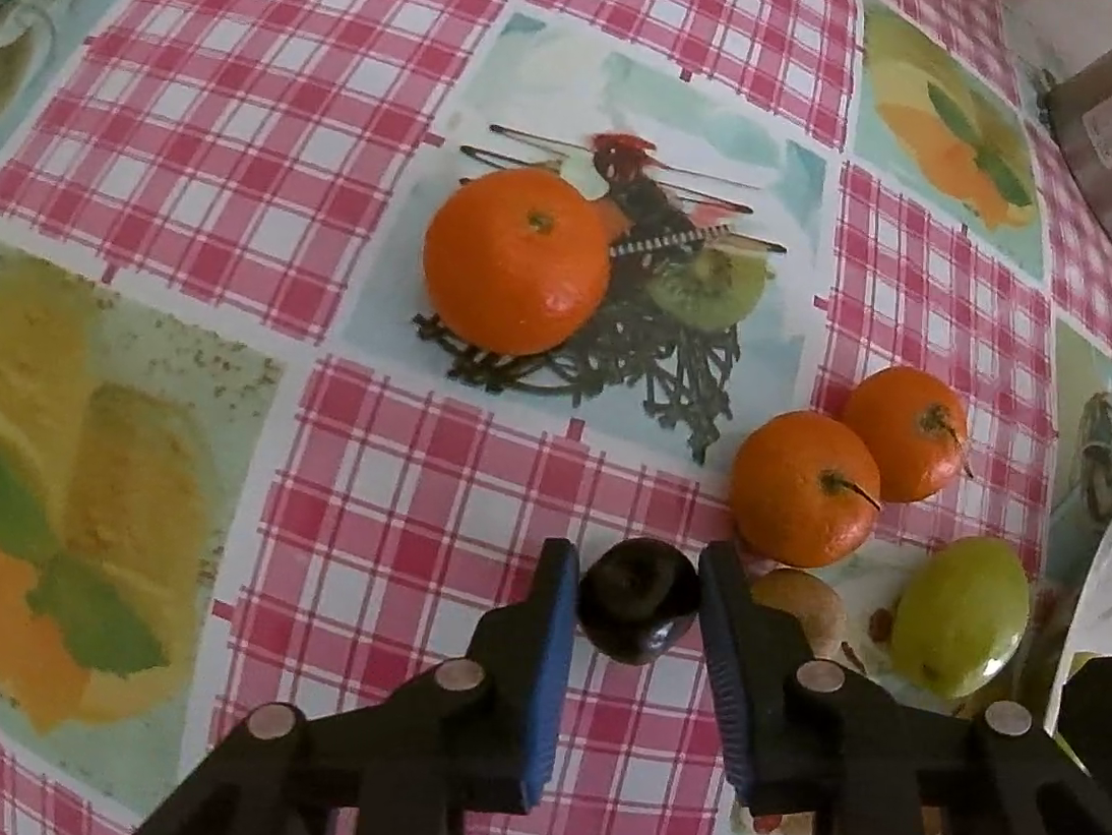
Reading this photo right to left, which comes first, the small dark fruit @ (x=640, y=608) or the green fruit @ (x=960, y=618)?

the green fruit

Starting at the small dark fruit @ (x=640, y=608) in the picture, which horizontal direction leads toward the green fruit @ (x=960, y=618), right or left?

right

